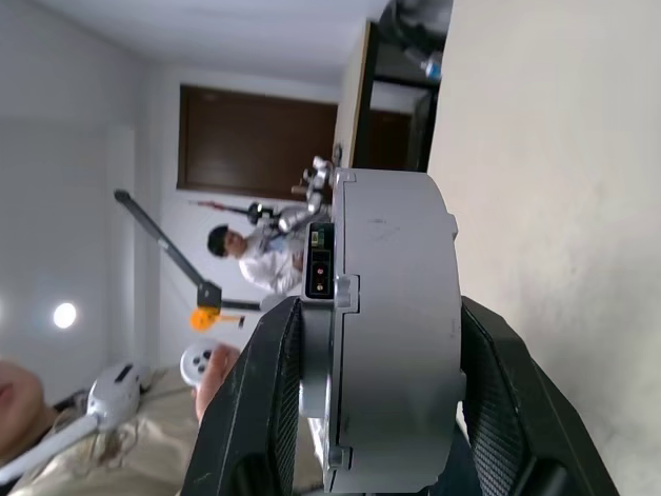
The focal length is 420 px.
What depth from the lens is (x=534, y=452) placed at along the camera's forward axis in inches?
2.43

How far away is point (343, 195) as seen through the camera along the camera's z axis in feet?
0.326

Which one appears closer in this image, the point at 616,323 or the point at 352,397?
the point at 352,397

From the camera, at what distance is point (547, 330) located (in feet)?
1.023

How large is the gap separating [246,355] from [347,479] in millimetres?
34

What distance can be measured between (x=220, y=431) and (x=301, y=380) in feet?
0.099

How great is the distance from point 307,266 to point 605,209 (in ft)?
0.802

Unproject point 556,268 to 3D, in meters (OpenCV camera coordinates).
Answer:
(0.166, 0.015, 0.307)

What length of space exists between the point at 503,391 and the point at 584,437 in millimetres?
13

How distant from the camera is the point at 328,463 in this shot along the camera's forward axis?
0.082 metres

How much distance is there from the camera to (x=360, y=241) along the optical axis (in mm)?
89

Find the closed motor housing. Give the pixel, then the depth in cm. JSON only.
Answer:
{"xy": [396, 322], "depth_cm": 8.0}

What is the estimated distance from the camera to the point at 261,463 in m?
0.061

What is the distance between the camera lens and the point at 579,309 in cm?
28.0

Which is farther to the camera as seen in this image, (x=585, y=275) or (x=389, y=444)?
(x=585, y=275)

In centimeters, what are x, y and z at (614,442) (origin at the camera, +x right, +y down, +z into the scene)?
(16.6, 11.4, 24.4)

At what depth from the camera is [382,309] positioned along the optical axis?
0.081 m
